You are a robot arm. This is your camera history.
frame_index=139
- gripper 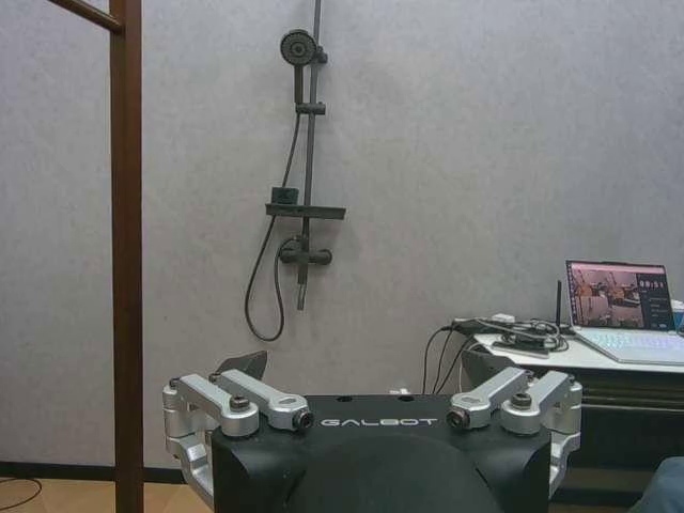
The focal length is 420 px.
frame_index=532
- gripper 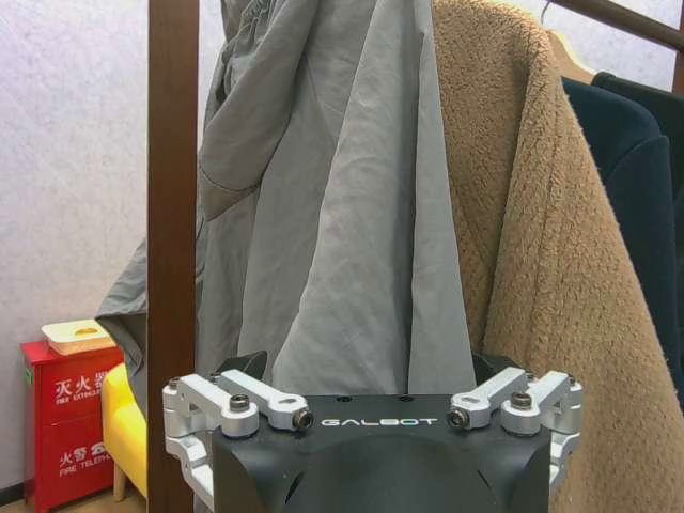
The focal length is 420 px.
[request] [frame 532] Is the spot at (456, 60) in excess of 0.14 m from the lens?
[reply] Yes.
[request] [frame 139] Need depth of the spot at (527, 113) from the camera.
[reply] 1.54 m.
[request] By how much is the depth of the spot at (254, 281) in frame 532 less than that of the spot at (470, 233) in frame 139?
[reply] 1.32 m.
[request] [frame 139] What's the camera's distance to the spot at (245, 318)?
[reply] 1.61 m.
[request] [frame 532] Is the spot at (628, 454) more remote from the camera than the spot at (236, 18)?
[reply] No.
